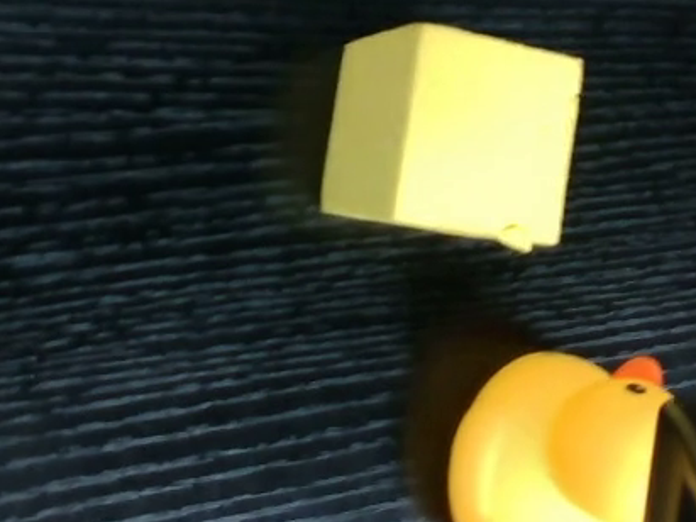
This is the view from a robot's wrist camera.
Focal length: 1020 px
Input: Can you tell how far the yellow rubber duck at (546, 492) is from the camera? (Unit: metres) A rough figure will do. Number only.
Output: 0.21
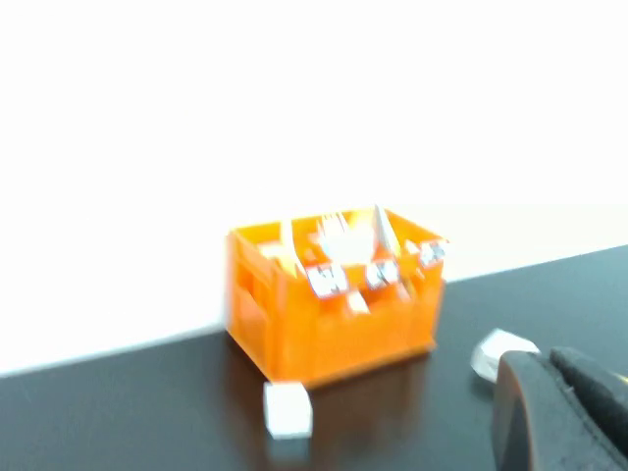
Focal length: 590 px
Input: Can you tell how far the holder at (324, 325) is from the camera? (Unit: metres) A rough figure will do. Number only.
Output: 0.57
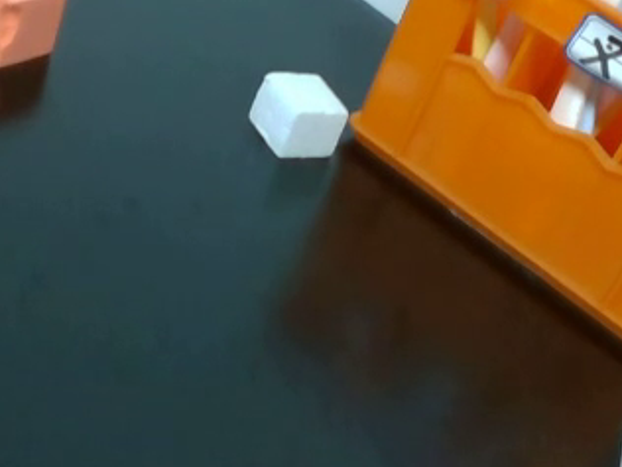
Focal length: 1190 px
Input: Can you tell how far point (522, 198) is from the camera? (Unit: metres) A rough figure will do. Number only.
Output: 0.57
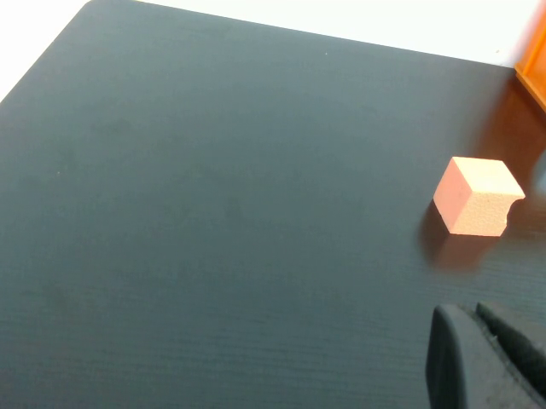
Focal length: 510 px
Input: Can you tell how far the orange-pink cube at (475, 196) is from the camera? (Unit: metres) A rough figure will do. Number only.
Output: 0.32
